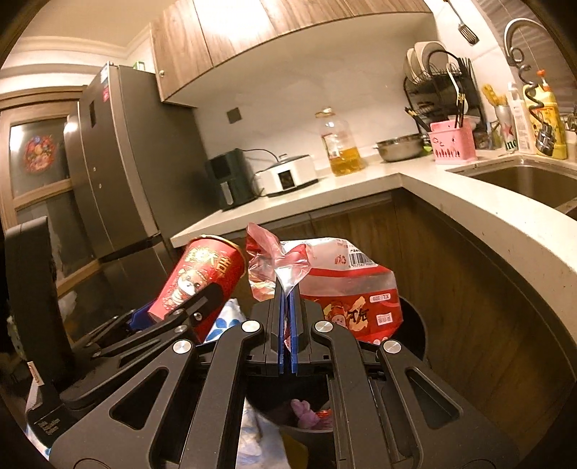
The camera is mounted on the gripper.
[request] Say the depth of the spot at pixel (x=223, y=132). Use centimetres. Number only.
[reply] 127.1
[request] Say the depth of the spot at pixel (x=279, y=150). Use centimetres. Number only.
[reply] 123.2
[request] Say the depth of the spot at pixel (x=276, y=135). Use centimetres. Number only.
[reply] 121.0
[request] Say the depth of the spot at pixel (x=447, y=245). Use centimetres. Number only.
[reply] 40.6
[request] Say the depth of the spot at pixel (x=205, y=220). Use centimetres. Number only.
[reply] 103.3
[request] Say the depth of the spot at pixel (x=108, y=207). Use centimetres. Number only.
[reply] 81.2
